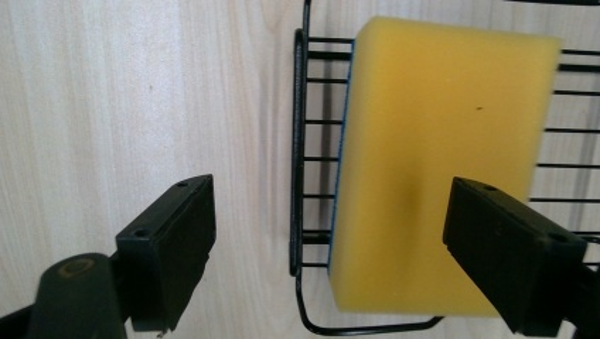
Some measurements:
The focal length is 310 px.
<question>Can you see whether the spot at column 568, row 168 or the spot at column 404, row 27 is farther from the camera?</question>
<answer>the spot at column 568, row 168</answer>
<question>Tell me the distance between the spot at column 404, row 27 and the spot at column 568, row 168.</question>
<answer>16.1 cm</answer>
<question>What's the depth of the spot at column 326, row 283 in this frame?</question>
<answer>18.9 cm</answer>
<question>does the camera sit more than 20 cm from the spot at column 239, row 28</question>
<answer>no</answer>
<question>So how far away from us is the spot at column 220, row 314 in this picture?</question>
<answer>18.9 cm</answer>
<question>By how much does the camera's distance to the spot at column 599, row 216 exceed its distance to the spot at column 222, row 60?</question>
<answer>2.9 cm</answer>
